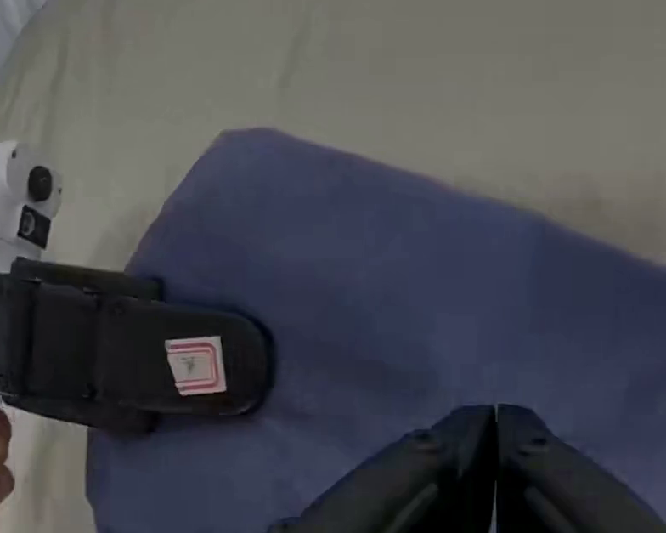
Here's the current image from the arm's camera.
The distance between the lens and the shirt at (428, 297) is 8 in.
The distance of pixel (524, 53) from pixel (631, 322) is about 7 in.
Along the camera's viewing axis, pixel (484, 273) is 8 in out.
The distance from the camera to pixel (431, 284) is 8 in.
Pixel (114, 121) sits 17 in from the camera.
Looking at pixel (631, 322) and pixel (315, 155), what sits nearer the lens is pixel (631, 322).
